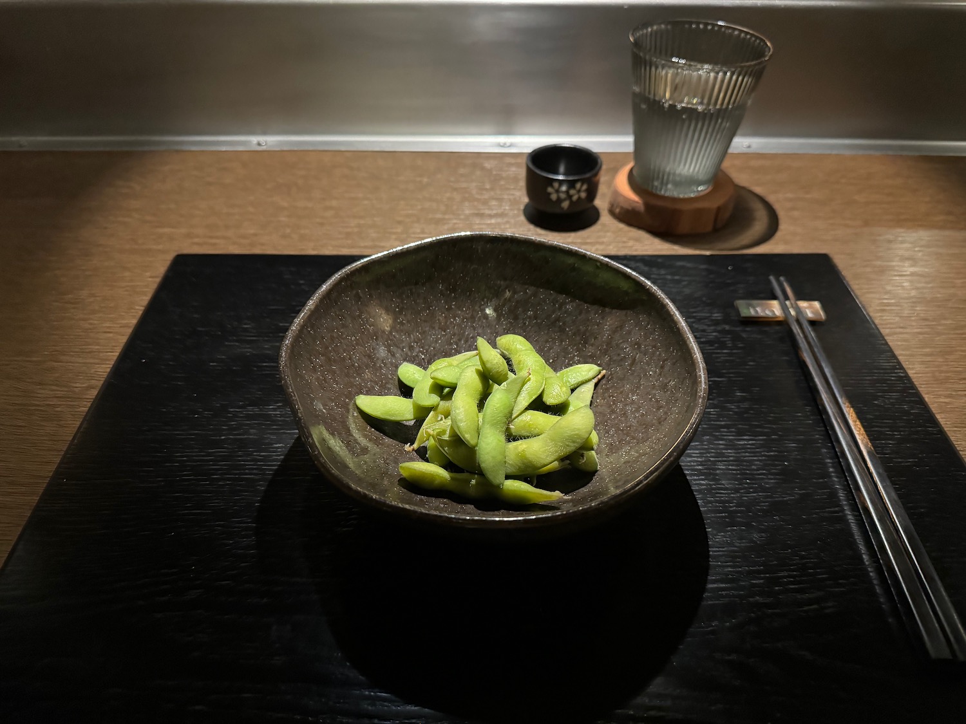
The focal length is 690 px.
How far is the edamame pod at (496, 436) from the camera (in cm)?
25.2
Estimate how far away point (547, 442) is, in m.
0.25
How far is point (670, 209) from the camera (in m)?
0.48
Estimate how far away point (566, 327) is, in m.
0.31
